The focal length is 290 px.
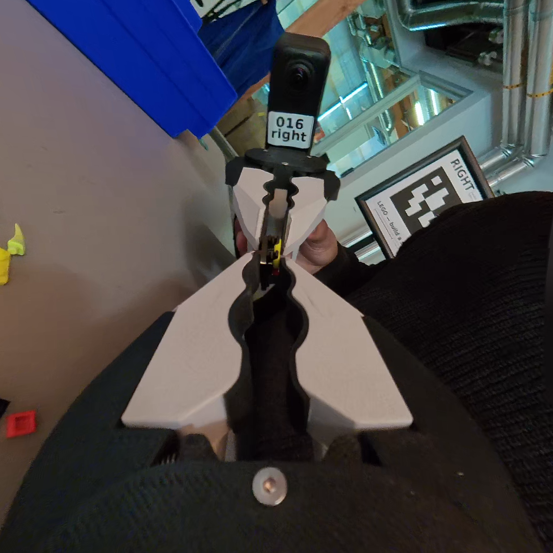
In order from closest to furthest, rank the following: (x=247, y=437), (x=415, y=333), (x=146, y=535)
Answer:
(x=146, y=535) → (x=247, y=437) → (x=415, y=333)

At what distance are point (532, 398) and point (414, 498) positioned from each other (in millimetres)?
189

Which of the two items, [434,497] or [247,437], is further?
[247,437]

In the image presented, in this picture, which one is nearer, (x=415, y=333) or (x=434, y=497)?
(x=434, y=497)

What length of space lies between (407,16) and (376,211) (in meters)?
3.693

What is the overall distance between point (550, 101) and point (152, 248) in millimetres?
3165

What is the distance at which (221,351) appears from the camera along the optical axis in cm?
8.1

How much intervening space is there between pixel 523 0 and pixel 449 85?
107.1 centimetres

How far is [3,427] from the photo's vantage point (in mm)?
101

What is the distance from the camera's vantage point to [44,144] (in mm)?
190

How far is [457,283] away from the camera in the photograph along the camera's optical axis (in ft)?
0.857

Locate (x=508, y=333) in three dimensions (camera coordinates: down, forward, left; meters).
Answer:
(0.041, 0.206, -0.165)

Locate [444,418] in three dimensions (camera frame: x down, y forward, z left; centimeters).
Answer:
(3.2, 6.4, -3.7)

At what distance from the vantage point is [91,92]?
274 mm

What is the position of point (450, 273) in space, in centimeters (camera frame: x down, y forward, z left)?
(-0.1, 27.5, -16.3)

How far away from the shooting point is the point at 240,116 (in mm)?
3976

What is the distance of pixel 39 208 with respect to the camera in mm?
161

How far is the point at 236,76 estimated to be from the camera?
176.5cm

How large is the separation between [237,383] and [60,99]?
0.274 m

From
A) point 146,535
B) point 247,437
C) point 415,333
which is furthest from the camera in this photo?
point 415,333

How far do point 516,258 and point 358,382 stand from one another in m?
0.246

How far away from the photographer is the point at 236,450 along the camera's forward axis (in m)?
0.194
